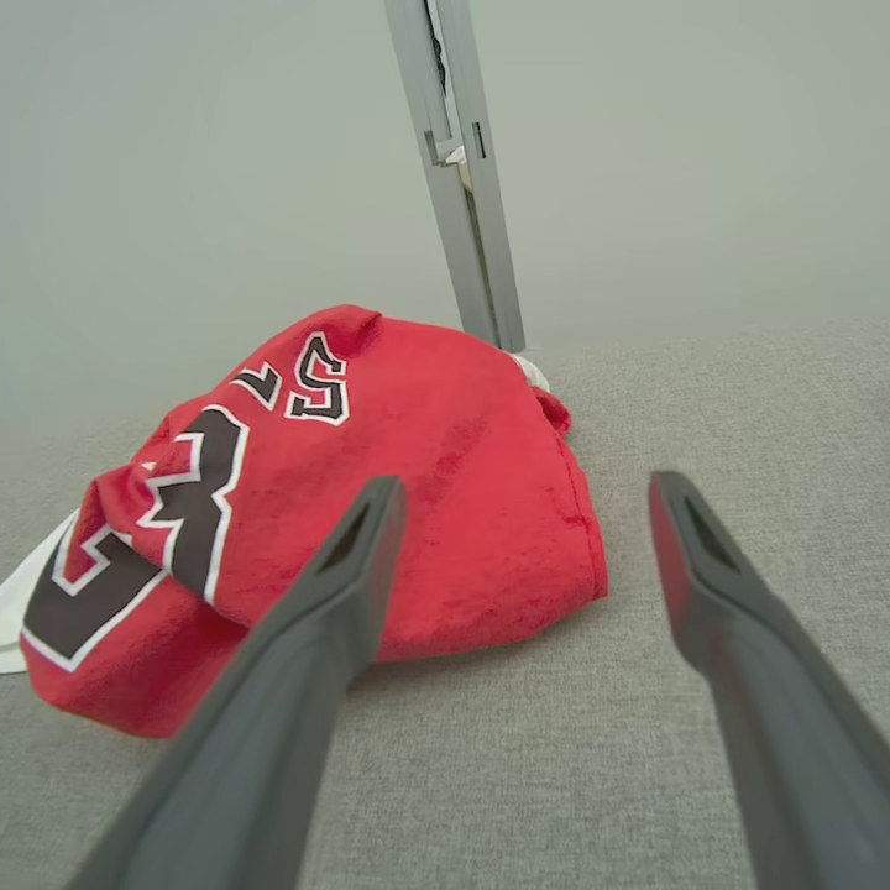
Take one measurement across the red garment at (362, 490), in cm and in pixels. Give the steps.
Real size ≈ 18.6 cm
Edge pixels: (39, 578), (562, 437)
Size in pixels = √((562 − 39)² + (578 − 437)²) = 542 px
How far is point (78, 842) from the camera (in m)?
0.191
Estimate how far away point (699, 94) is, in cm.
60.2
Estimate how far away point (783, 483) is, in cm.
26.7
